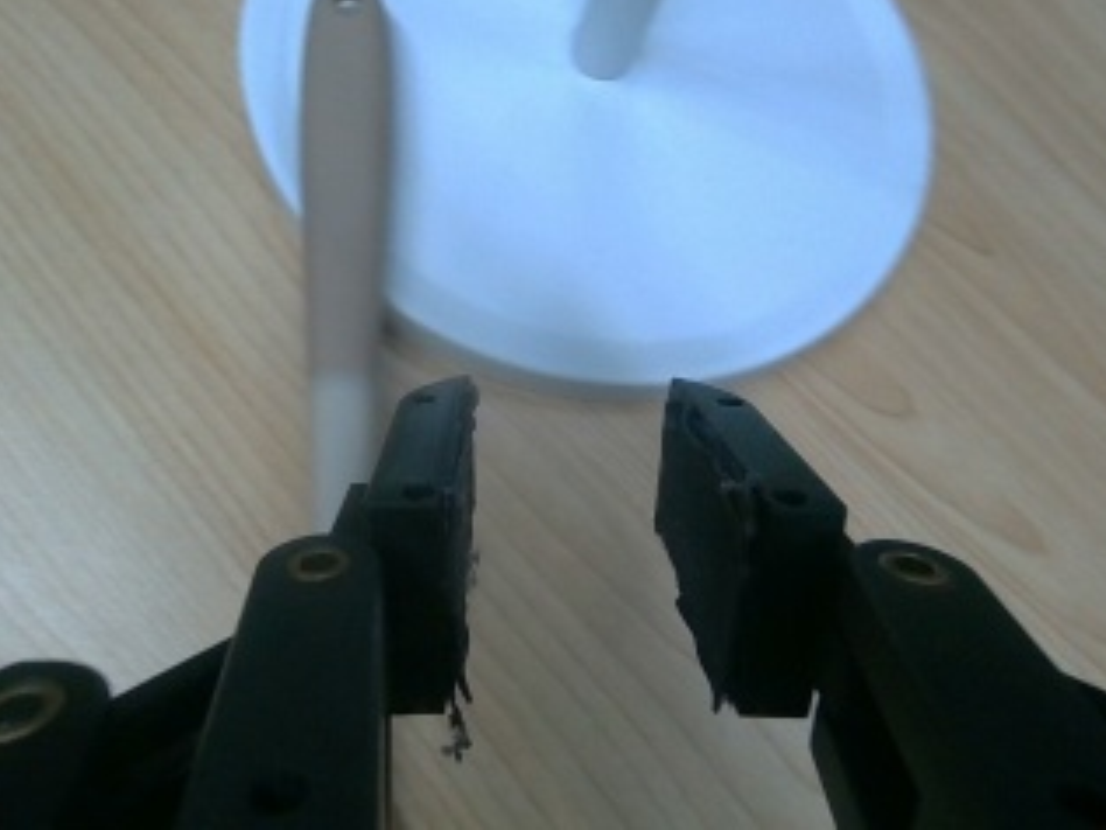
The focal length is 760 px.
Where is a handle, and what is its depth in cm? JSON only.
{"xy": [341, 253], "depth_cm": 18.3}
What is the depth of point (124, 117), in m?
0.217
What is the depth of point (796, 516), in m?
0.072
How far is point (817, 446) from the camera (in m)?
0.212
